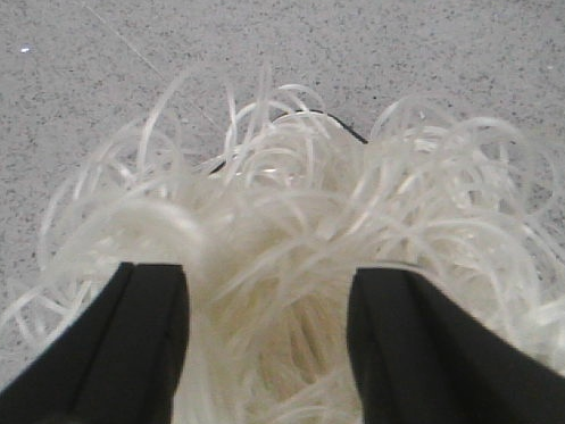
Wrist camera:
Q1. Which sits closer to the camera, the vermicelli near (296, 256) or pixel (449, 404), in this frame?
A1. Pixel (449, 404)

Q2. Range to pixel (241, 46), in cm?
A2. 31.3 centimetres

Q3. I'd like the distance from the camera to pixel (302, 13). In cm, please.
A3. 32.1 centimetres

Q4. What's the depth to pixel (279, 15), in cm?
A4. 32.1 centimetres

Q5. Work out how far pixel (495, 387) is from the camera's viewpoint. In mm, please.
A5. 75 millimetres

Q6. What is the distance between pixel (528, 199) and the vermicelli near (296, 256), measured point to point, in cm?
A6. 15.6 centimetres

